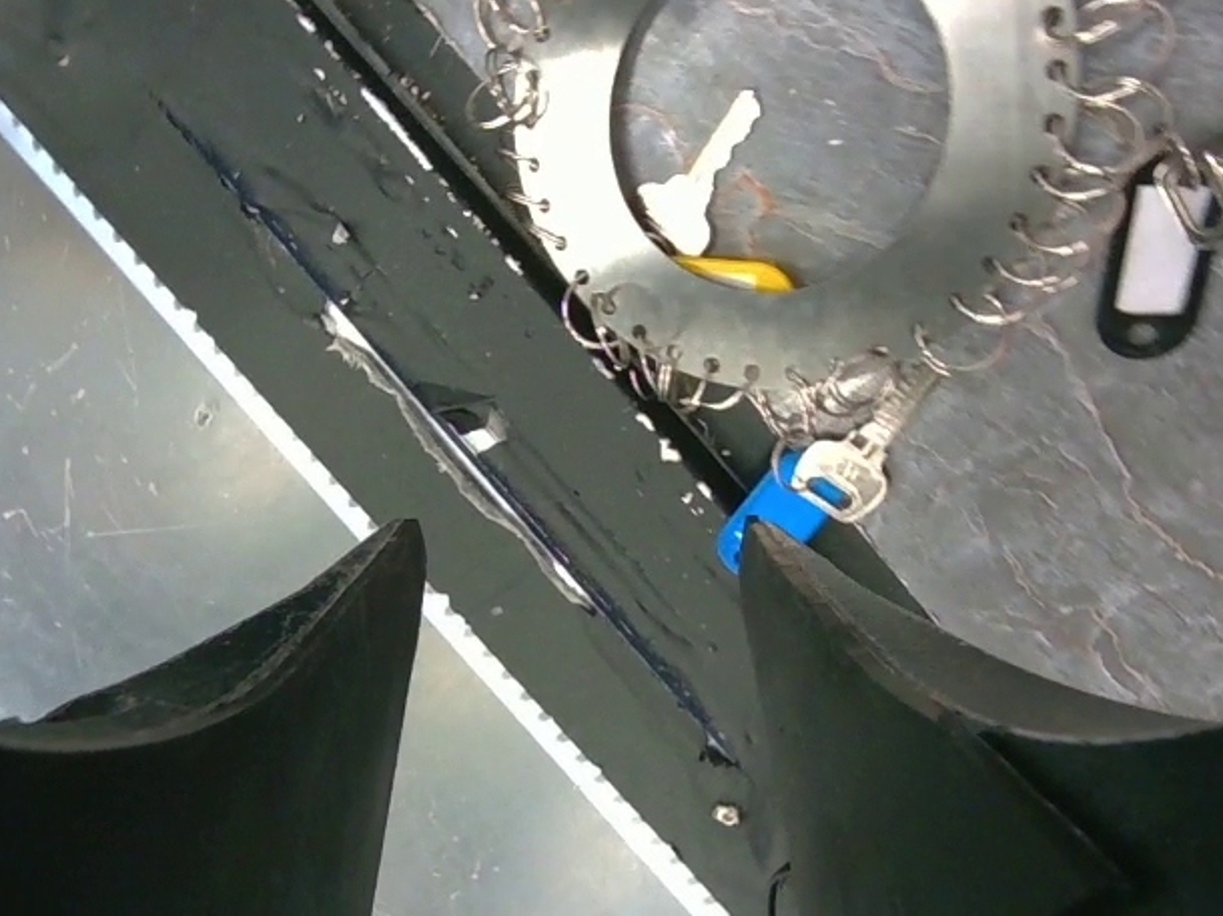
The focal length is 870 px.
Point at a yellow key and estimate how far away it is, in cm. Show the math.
Pixel: (740, 273)
Opposite edges: (683, 265), (792, 281)
Size in the image = sqrt((792 - 683)^2 + (281 - 265)^2) = 110 px
Physical size ≈ 3.0 cm
Depth = focal length * physical size / size in the image = 870 * 3.0 / 110 = 23.7 cm
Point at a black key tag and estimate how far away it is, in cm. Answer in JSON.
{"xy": [1159, 265], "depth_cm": 20.3}
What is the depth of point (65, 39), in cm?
29.1
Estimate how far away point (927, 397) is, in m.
0.24
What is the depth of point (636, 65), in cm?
23.2
